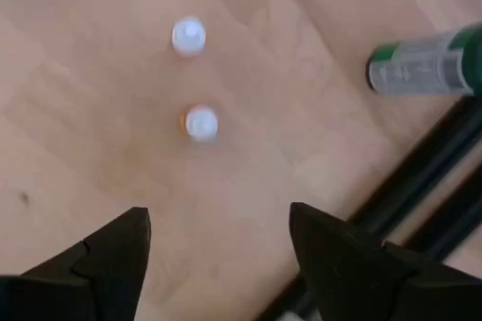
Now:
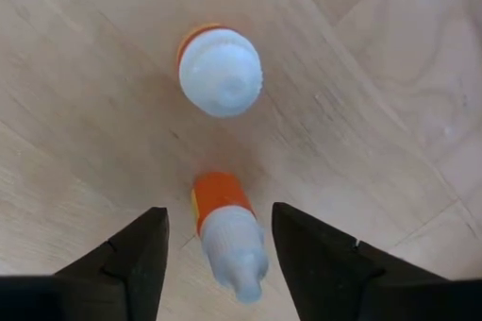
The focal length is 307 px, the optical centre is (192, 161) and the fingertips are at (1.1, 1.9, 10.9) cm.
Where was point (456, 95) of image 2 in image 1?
[316, 61]
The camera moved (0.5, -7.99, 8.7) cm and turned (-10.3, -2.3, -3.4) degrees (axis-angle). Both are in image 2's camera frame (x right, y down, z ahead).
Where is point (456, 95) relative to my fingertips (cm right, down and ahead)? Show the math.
Same point in image 1: (316, 61)
Lens distortion: small
Corrected for the turn = (316, 61) rotated by (10.3, 2.3, 3.4) degrees = (349, 2)
Shift in x = 349 − 456 = -107 px
Pixels from centre = 349 − 192 = 157 px
Depth = (focal length × move right − pixels from centre × move ahead) / shift = (307 × 0.5 − 157 × 8.7) / (-107) = (153.5 − 1365.9) / (-107) = -1212.4 / (-107) = 11.3 cm
Right of the camera = (x − centre x) × depth / focal length = (456 − 192) × 11.3 / 307 = 9.7 cm
Down from the camera = (y − centre y) × depth / focal length = (95 − 161) × 11.3 / 307 = -2.4 cm
Offset = (right, down, depth) − fingertips = (9.7, -2.4, 11.3) − (1.1, 1.9, 10.9) = (8.6, -4.3, 0.4) cm
Between the fingers? no
